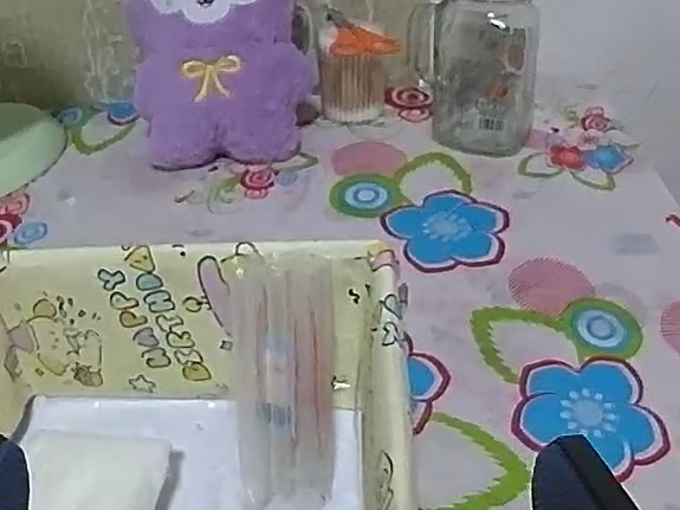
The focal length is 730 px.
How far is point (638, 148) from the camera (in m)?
0.54
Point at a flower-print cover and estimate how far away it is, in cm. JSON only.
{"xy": [595, 316], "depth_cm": 38.7}
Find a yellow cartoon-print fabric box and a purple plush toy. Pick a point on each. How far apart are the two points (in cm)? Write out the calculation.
Yellow cartoon-print fabric box: at (122, 322), depth: about 32.0 cm
Purple plush toy: at (221, 81), depth: about 52.8 cm
Difference across the image: about 15.9 cm
Depth difference = 52.8 - 32.0 = 20.8 cm
Straight-line distance = sqrt(difference across the image^2 + depth difference^2) = sqrt(15.9^2 + 20.8^2) = 26.2 cm
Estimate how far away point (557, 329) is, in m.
0.38
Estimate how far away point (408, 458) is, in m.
0.21
